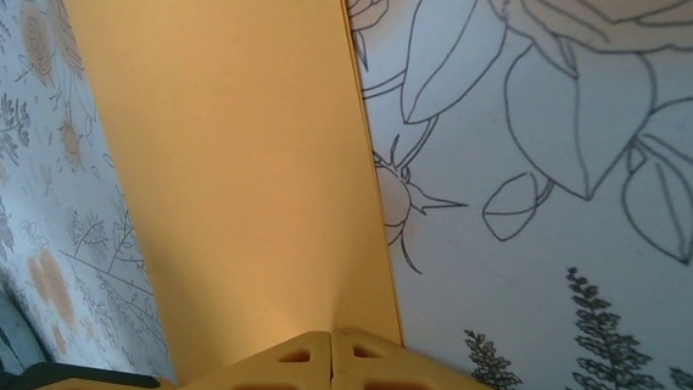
To be in line with the orange sheet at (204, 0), the fingertips should slide 2.5 cm left.
Along the tool axis, the orange sheet sits beyond the tool tip by 2.8 cm.
